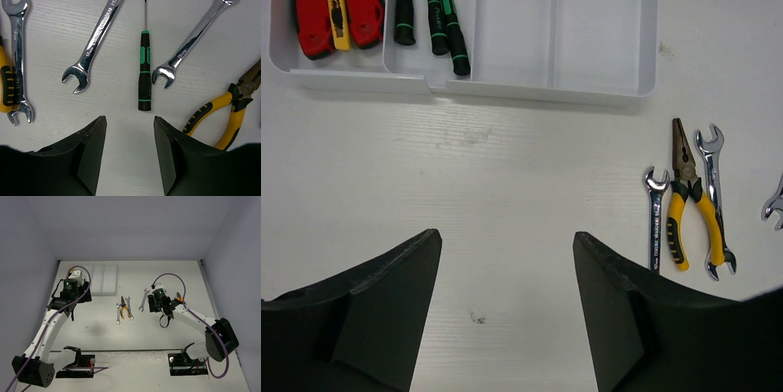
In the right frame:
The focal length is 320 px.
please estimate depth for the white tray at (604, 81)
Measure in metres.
0.340
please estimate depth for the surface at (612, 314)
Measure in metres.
0.093
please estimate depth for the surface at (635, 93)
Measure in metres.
0.343
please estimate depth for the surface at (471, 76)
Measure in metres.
0.303
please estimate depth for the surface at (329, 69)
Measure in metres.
0.314
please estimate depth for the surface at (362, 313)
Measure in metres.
0.077
